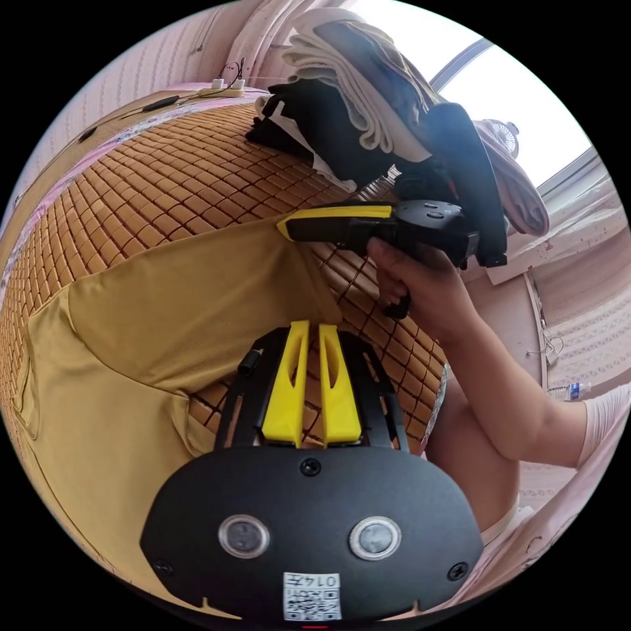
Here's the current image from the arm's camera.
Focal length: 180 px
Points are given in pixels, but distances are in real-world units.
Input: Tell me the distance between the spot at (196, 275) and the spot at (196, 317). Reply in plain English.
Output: 0.036m or so.
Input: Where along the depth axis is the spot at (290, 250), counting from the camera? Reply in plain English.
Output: Close to 0.165m.
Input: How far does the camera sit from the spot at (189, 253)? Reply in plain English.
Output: Its depth is about 0.130m.
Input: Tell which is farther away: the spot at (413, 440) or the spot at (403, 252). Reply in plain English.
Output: The spot at (413, 440), it's more distant.
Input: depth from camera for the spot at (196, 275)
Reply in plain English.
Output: Close to 0.129m.
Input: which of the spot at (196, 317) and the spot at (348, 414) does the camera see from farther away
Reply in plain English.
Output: That would be the spot at (196, 317).
